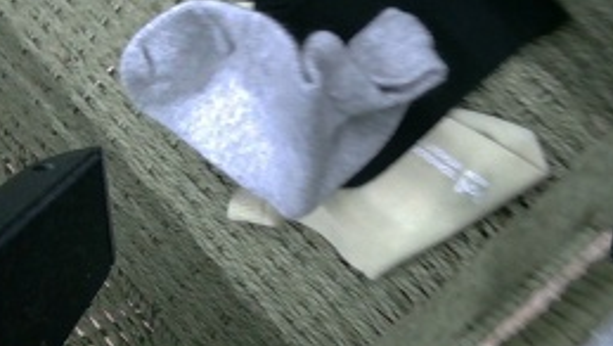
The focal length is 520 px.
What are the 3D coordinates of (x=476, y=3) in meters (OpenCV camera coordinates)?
(0.071, -0.070, 0.208)

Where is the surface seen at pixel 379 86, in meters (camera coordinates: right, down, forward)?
(0.025, -0.030, 0.173)

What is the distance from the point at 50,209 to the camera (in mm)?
72

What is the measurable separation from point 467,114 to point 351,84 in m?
0.074

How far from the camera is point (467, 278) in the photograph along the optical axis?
0.203 meters

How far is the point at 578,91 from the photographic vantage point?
0.213 meters

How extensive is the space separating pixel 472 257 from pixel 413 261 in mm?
25

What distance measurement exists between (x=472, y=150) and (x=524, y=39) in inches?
2.04

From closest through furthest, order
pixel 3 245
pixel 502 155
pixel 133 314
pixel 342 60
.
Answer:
pixel 3 245
pixel 342 60
pixel 502 155
pixel 133 314

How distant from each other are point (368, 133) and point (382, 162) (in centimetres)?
2.2

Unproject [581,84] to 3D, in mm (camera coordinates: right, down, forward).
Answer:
(116, -38, 213)

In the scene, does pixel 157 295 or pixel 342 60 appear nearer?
pixel 342 60

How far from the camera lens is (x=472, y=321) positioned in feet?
0.517

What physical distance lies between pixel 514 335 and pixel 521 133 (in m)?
0.110

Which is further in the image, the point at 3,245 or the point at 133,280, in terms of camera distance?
the point at 133,280

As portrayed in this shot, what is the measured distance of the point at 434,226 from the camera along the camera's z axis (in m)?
0.212

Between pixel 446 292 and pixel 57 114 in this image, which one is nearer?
pixel 446 292

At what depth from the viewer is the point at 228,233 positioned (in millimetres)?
248

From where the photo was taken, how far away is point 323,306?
0.788 feet

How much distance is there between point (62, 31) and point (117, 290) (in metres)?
0.134

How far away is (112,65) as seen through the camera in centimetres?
25.8

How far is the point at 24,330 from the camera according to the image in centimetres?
6.8

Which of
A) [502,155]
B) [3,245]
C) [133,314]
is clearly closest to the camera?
[3,245]
